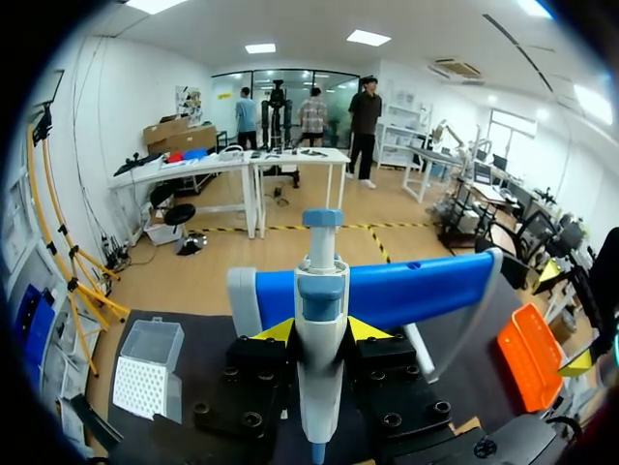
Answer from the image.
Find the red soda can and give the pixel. Not visible.
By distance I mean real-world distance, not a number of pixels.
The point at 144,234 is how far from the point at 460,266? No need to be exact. 2.8 metres.
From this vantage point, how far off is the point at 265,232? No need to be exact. 2.0 metres.
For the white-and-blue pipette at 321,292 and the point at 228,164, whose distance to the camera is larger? The point at 228,164.
